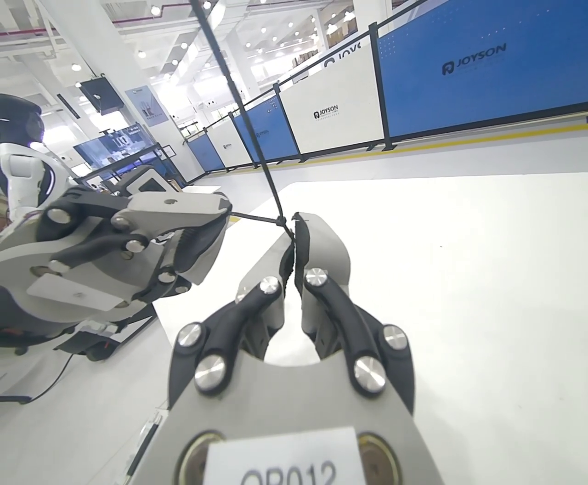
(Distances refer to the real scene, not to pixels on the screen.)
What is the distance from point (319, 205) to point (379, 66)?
7.131 ft

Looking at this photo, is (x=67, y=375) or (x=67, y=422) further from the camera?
(x=67, y=375)

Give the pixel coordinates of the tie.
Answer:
(244, 120)

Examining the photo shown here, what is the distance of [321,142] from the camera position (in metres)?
2.910

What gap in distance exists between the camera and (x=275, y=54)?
520.7 centimetres

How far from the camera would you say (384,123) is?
2.256 m

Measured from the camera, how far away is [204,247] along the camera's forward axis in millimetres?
156

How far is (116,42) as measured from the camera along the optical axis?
13.246 ft

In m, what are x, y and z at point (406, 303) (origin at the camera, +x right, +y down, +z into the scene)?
(0.138, 0.091, 0.262)

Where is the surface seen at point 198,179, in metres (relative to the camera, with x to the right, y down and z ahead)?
(-2.580, -1.367, 5.365)

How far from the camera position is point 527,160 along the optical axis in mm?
1338

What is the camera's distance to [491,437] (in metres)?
0.154

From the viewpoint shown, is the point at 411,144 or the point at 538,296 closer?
the point at 538,296

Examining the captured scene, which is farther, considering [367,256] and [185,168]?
[185,168]

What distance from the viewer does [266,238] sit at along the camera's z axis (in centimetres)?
52.8

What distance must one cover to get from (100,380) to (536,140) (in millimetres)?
3351

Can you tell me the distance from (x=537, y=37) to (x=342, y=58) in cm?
144.6

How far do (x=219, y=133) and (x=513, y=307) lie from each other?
482.9 cm
